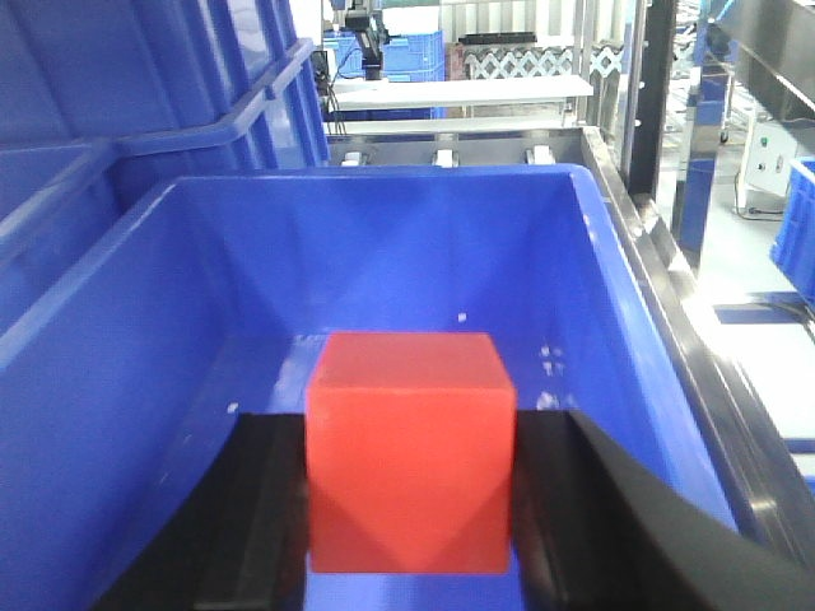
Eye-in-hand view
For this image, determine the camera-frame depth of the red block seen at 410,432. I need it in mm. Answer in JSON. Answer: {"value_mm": 105}
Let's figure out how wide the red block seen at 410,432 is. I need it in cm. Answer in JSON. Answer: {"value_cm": 3.5}
